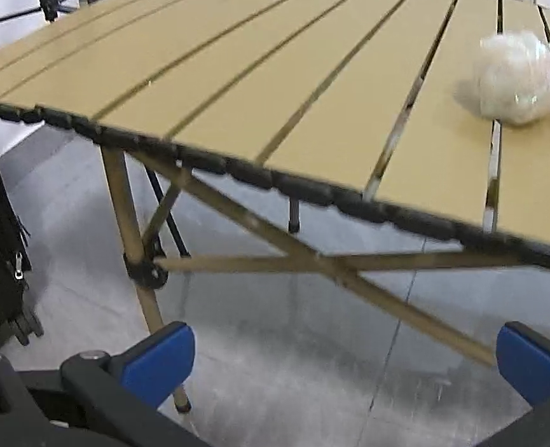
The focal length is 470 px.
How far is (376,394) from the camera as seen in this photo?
2.179 ft

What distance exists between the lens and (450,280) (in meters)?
0.83

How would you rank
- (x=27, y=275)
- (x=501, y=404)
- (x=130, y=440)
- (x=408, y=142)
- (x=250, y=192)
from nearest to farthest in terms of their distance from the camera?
(x=130, y=440) < (x=408, y=142) < (x=501, y=404) < (x=27, y=275) < (x=250, y=192)

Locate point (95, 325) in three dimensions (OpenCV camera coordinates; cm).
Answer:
(-31.4, 17.5, 76.7)

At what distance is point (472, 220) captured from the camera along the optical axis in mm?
206

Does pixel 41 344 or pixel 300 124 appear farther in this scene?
pixel 41 344

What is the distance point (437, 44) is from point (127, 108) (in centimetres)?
28.7

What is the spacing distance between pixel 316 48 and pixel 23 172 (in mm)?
997

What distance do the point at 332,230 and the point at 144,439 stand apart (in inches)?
34.55

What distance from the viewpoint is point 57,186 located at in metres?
1.07

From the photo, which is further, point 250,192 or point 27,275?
point 250,192

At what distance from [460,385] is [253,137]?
582 mm

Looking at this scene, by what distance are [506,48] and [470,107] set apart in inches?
2.10

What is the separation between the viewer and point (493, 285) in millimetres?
814

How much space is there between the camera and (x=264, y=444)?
2.007ft

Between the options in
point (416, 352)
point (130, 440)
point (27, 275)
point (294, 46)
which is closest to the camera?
point (130, 440)

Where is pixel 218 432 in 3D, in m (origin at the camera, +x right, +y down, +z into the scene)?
(-0.088, 0.294, 0.628)

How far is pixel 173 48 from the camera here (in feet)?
1.22

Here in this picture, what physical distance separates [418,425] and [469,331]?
205 mm

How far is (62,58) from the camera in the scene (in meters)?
0.37

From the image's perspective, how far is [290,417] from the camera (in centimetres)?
64.3

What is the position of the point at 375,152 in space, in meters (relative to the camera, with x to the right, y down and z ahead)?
(0.054, -0.038, 0.249)

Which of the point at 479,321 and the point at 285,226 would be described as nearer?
the point at 479,321
